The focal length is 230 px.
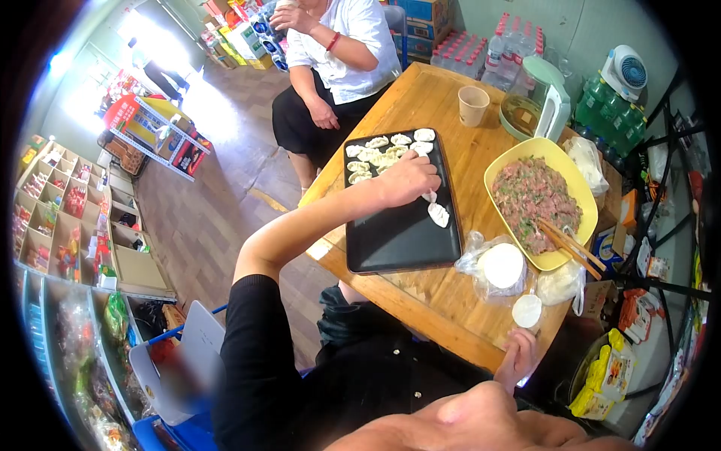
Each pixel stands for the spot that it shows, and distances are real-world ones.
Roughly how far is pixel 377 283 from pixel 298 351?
0.891m

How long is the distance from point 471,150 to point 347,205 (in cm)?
33.0

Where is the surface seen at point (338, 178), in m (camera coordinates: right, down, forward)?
(-0.064, -0.120, 0.532)

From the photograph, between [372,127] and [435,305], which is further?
[372,127]

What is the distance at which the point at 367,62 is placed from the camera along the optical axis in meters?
0.563

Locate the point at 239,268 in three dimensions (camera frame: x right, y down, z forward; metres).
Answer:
(-0.186, 0.056, 0.302)

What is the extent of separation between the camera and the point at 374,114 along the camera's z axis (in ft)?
1.843

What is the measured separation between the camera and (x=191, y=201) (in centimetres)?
156.1

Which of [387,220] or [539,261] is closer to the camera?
[539,261]

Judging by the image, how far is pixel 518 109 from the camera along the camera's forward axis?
1.467 ft

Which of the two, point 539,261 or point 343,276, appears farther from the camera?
point 343,276

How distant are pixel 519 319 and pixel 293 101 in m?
0.932

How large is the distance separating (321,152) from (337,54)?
411 millimetres

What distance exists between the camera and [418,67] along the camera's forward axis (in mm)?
582

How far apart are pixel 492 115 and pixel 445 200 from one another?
0.292 metres

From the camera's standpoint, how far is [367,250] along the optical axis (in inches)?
18.35

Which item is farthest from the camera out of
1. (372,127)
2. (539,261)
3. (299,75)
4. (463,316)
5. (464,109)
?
(299,75)

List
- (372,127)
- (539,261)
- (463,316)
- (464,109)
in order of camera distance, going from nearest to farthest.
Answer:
1. (539,261)
2. (463,316)
3. (464,109)
4. (372,127)

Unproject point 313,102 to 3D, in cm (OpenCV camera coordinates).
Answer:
(-18.3, -44.4, 70.4)

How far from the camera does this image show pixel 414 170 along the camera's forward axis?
38.3 cm

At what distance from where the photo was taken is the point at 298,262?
1.181 m

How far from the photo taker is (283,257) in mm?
336

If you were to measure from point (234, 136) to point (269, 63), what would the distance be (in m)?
0.957
